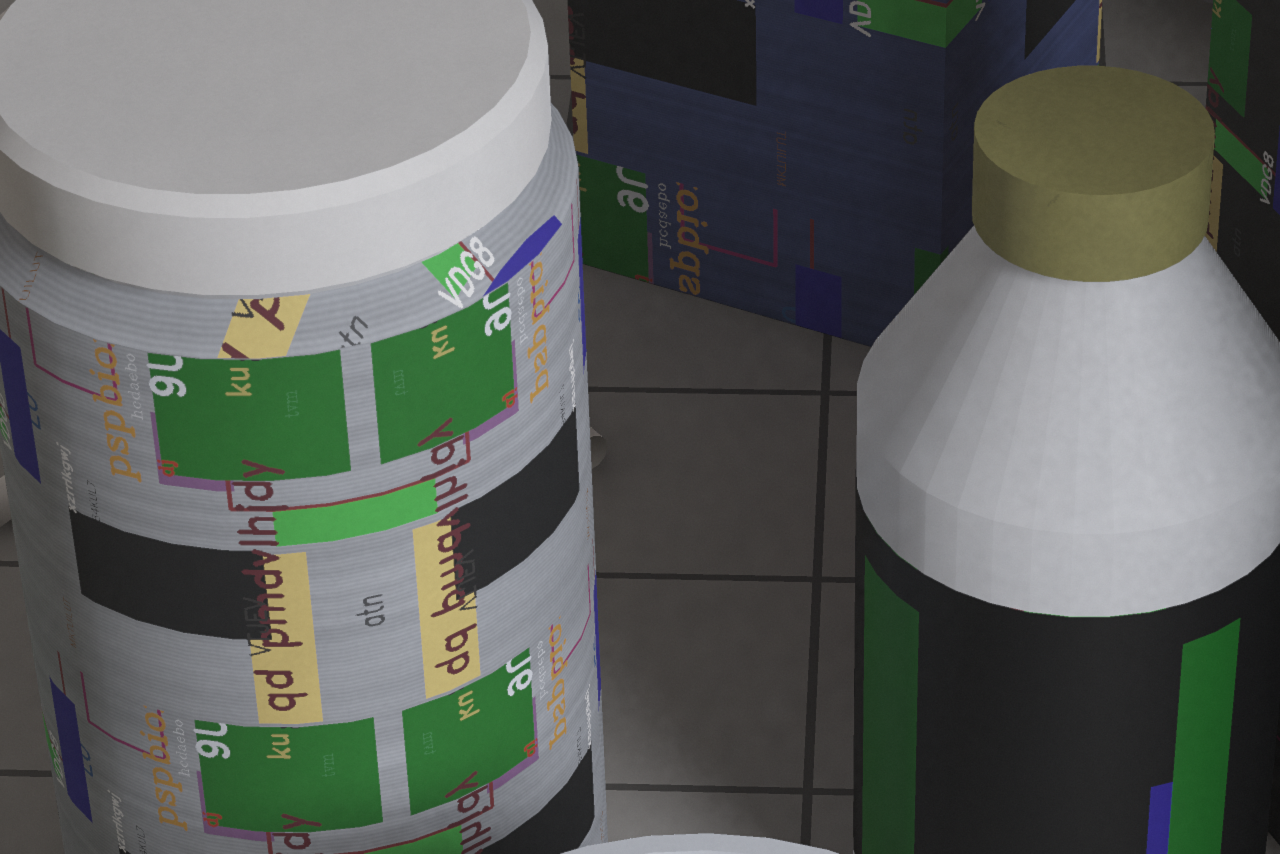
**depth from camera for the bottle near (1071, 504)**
49.0 centimetres

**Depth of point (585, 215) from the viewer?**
69.9 centimetres

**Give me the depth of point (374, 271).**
46.3 centimetres

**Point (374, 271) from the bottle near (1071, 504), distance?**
9.4 centimetres

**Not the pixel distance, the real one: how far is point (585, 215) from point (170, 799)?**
21.4 centimetres

